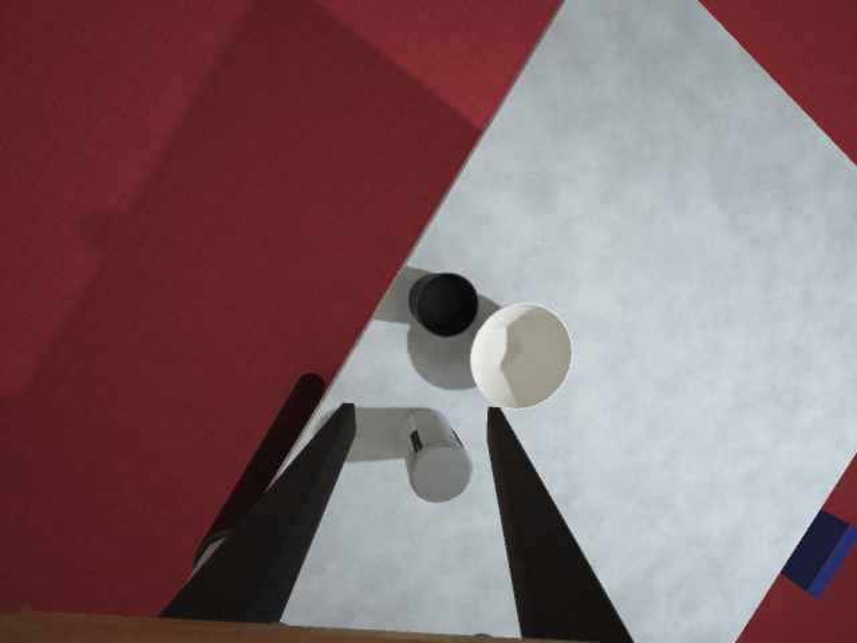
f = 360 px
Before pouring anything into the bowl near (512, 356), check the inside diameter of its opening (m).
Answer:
0.133 meters
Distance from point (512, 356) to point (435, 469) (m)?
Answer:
0.198 meters
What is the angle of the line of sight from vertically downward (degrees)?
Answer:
13°
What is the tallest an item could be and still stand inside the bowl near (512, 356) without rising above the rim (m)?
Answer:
0.067 meters
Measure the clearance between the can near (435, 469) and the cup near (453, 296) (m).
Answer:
0.114 meters
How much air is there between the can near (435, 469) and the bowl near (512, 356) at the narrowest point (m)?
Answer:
0.060 meters
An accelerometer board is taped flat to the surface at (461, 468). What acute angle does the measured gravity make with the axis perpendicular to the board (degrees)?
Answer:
1°
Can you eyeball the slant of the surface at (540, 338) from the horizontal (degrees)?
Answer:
54°
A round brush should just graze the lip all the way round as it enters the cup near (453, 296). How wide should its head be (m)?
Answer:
0.071 meters
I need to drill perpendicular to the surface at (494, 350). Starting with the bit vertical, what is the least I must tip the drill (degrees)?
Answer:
0°
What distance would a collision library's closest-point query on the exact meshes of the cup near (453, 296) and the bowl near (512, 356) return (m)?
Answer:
0.014 meters
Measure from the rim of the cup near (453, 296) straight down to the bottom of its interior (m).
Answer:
0.075 meters
